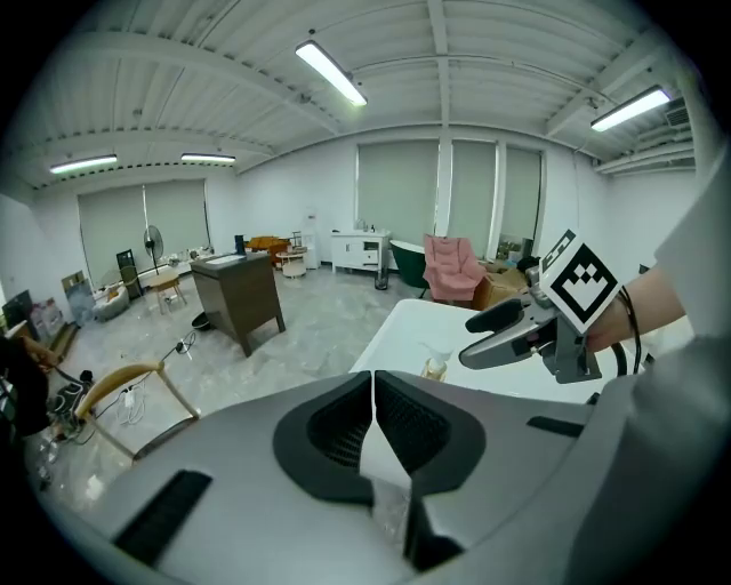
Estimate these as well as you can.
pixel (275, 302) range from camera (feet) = 5
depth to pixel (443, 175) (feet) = 8
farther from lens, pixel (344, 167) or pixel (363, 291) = pixel (344, 167)
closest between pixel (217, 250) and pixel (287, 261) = pixel (287, 261)
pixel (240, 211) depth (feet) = 14
